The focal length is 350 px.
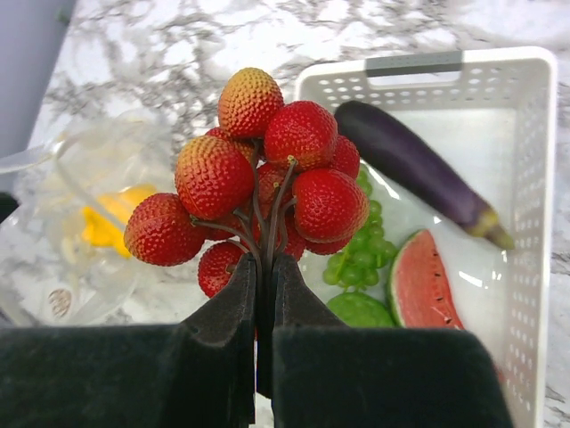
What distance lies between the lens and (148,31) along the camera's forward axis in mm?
533

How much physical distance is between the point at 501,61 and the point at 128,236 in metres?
0.297

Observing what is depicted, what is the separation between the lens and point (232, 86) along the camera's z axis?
0.604ft

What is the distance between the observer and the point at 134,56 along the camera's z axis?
537mm

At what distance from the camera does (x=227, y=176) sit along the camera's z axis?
152 millimetres

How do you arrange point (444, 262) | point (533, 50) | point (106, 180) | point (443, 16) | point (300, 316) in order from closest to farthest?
point (300, 316)
point (533, 50)
point (444, 262)
point (443, 16)
point (106, 180)

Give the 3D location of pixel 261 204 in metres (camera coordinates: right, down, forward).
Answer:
(-0.013, -0.006, 0.167)

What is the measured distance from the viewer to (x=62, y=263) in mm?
540

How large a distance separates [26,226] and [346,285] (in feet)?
1.822

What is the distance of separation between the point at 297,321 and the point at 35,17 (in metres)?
0.787

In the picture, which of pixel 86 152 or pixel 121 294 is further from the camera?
pixel 86 152

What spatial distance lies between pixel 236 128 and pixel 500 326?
0.296 m

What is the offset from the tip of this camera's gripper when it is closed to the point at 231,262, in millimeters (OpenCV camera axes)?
(-20, 2, 13)

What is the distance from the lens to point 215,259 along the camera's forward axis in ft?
0.540

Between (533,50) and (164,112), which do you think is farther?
(164,112)

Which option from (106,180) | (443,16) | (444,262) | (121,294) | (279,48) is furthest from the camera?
(106,180)

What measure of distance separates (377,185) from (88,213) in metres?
0.357

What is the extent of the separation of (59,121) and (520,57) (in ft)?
2.135

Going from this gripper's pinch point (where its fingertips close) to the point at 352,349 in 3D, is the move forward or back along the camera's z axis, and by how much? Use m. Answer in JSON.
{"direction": "back", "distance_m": 0.118}

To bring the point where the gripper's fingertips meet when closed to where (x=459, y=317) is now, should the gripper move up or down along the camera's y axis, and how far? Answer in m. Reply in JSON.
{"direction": "down", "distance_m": 0.077}

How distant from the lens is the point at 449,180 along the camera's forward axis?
1.019 feet

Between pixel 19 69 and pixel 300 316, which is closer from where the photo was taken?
pixel 300 316

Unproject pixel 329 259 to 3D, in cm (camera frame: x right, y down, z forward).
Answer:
(4.2, 4.2, 34.6)

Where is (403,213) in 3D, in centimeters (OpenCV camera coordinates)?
(12.0, -0.3, 35.9)

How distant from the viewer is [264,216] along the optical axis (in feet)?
0.535

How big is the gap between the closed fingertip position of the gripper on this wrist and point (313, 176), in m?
0.045

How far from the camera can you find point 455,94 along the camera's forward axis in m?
0.327
